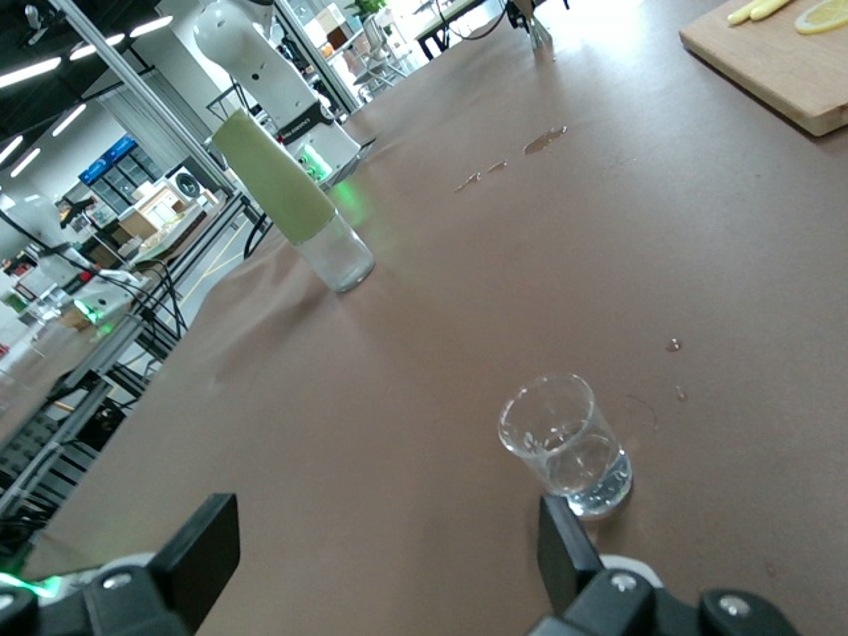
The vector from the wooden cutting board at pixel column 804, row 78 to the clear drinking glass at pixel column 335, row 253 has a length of 18.8in.
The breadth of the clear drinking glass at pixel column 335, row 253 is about 2.8in.
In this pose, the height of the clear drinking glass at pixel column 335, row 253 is 2.7in.
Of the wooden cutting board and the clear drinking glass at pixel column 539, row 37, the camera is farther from the clear drinking glass.
